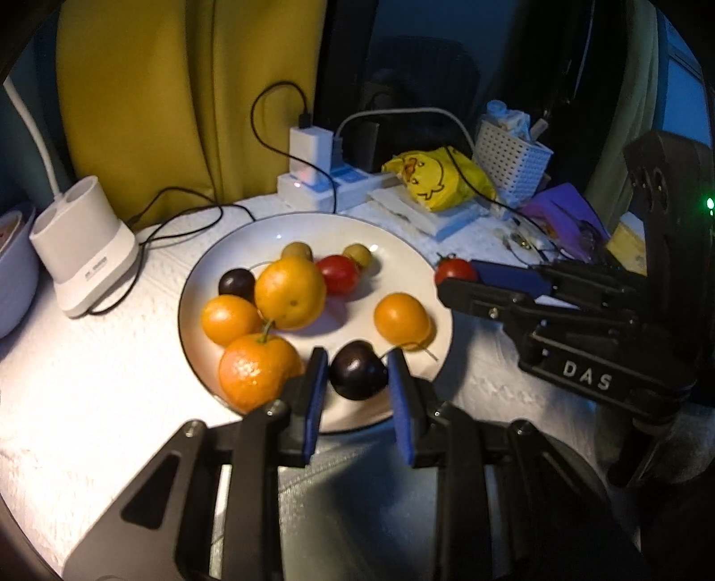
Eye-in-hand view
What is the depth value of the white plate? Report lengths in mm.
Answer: 201
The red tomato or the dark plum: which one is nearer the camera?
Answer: dark plum
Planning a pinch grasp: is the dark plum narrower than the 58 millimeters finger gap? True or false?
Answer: true
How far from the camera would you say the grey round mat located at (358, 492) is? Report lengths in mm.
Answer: 114
